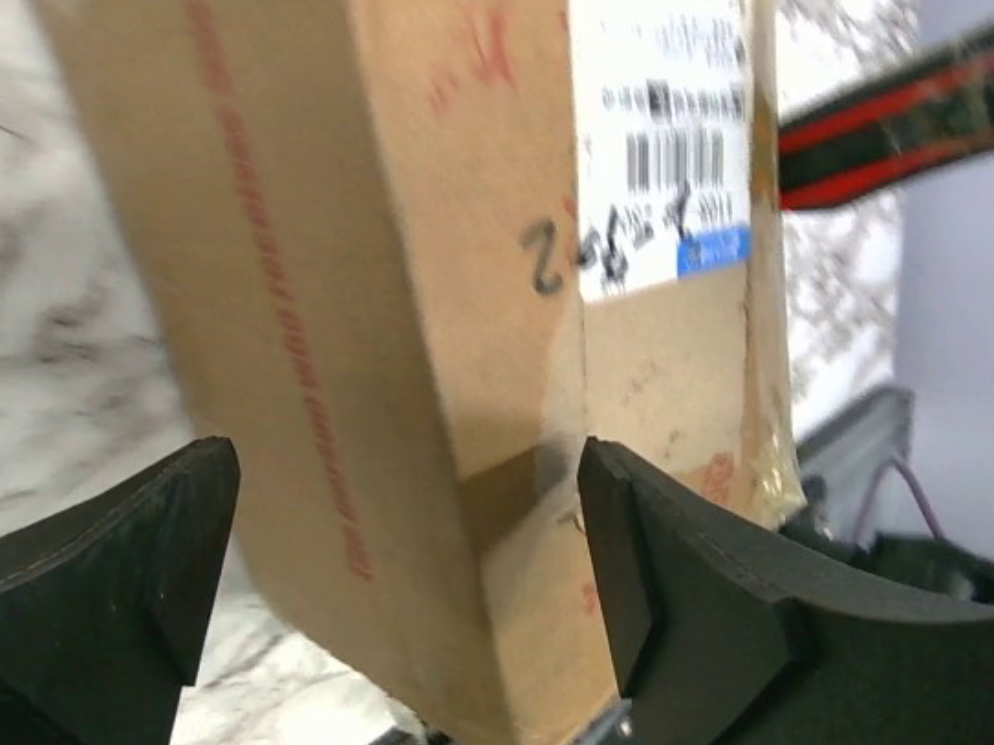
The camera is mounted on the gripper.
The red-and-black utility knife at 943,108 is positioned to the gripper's right.
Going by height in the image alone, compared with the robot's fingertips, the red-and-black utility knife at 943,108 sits higher.
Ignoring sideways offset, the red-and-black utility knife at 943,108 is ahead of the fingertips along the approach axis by 8.6cm.
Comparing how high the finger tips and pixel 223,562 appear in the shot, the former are higher.
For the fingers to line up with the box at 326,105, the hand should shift 1.2cm to the left.
